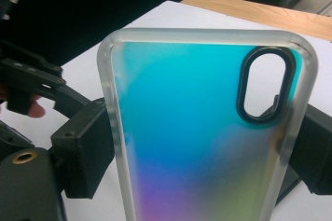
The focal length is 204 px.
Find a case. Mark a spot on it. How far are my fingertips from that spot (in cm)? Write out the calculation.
Where the fingertips would meet: at (195, 123), depth ≈ 11.2 cm
Case: at (192, 140), depth ≈ 8.7 cm
Ahead = object depth − fingertip depth = 8.7 − 11.2 = -2.5 cm
Right of the fingertips ≈ -0.3 cm
Down from the fingertips ≈ 0.6 cm
Straight-line distance = √(ahead² + right² + down²) = √((-2.5)² + (-0.3)² + 0.6²) = 2.6 cm
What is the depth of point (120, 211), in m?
0.22
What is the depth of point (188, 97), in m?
0.08
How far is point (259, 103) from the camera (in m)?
0.27
